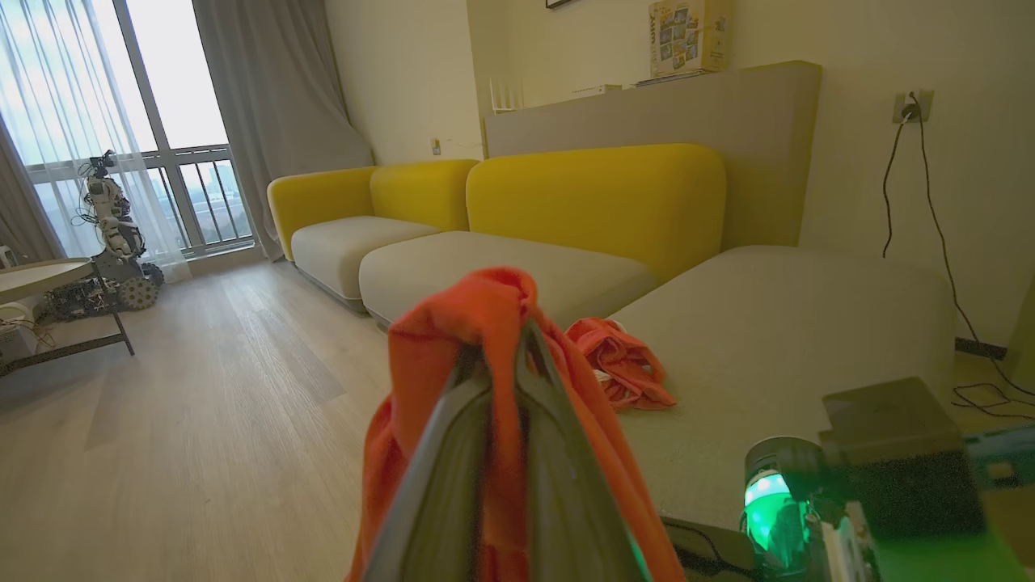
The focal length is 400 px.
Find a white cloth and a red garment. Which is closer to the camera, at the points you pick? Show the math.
White cloth: pixel (73, 126), depth ≈ 247.4 cm
Red garment: pixel (616, 352), depth ≈ 53.3 cm
Compare the depths: 53.3 < 247.4
Closer: red garment
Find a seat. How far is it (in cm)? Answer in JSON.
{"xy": [591, 281], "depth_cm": 106.5}
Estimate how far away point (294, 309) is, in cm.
213.1
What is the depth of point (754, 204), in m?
1.273
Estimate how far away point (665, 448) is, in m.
0.473
